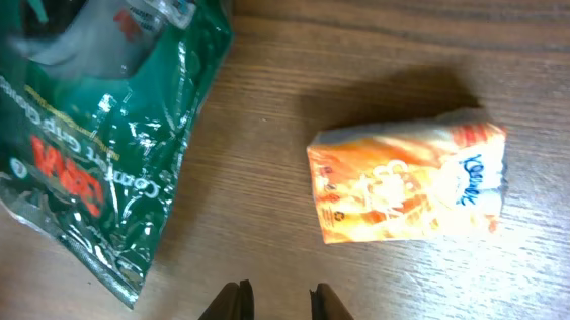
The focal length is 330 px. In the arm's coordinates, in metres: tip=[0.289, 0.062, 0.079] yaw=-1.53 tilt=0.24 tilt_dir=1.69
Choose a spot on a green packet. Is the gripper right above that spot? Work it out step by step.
Green packet: at (105, 64)
Going straight down, the gripper lands at: (306, 197)
Offset right in the image ≈ -0.099 m
Offset up in the image ≈ 0.056 m
Image right, in the arm's axes = (cos(yaw), sin(yaw)) = (cos(-1.53), sin(-1.53)) = (0.041, -0.999)
Image up, in the arm's axes = (-sin(yaw), cos(yaw)) = (0.999, 0.041)
Move = offset right × image right + offset up × image up = -0.099 × (0.041, -0.999) + 0.056 × (0.999, 0.041) = (0.052, 0.101) m
Goal = tip + move = (0.289, 0.062) + (0.052, 0.101) = (0.341, 0.163) m
Length of the move = √(0.052² + 0.101²) = 0.114 m
Lined up (within 0.02 m)? 0.114 ≥ 0.02, so no
